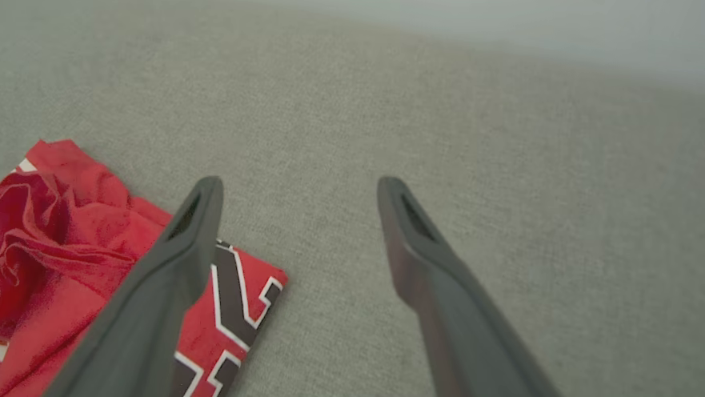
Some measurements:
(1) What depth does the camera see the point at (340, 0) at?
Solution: 555 mm
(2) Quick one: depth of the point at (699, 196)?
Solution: 296 mm
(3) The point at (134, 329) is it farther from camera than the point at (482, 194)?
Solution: No
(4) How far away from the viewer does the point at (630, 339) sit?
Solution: 243 mm
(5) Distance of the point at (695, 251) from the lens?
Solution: 273 mm
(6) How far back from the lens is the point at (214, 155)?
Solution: 301 mm
